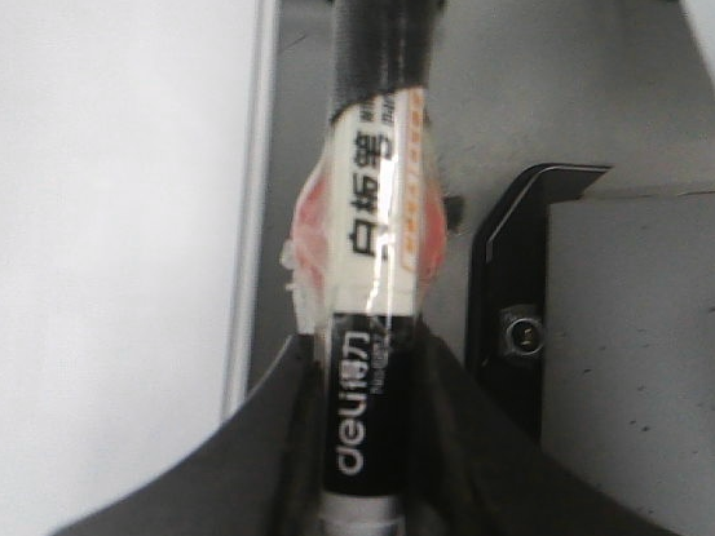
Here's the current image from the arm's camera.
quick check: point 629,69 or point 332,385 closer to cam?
Point 332,385.
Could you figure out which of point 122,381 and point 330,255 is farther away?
Point 122,381.
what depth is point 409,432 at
0.107 m.
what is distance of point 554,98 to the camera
1.113 m.
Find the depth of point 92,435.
0.335 m.
